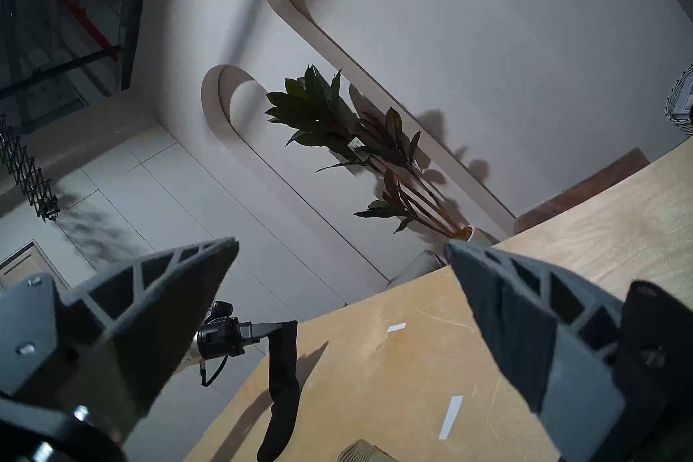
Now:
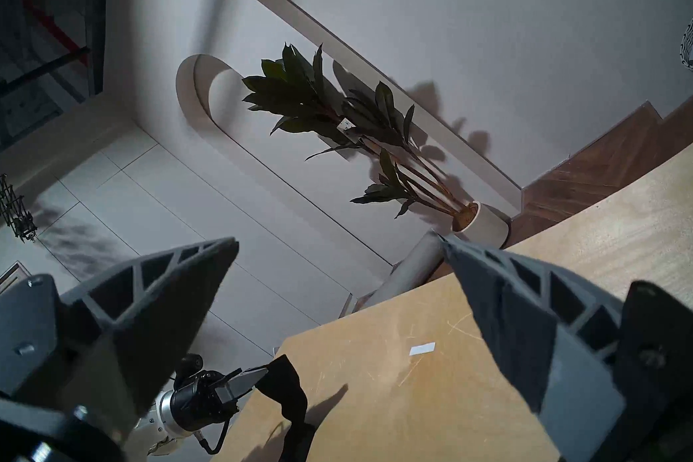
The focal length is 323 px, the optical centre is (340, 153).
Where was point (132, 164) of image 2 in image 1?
[151, 159]
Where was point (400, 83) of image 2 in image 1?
[410, 109]
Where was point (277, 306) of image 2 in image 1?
[274, 308]
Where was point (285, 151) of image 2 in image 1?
[297, 162]
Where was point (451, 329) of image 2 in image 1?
[419, 312]
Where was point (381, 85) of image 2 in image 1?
[391, 110]
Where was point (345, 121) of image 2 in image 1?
[355, 140]
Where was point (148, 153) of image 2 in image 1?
[167, 150]
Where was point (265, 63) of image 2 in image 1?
[288, 82]
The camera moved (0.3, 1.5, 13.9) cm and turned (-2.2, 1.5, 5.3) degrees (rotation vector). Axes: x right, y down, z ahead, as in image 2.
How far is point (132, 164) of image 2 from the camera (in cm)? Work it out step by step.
Match in image 1: (151, 159)
Lens distortion: too large to triangulate
Estimated depth ≈ 251.6 cm
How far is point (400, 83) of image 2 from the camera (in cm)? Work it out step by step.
Match in image 1: (410, 109)
Lens distortion: small
Without the rotation = (410, 109) rotated by (2.2, -1.5, -5.3) degrees = (397, 91)
Parallax in y = 91 - 83 = 8 px, too small to triangulate
Estimated depth ≈ 175.9 cm
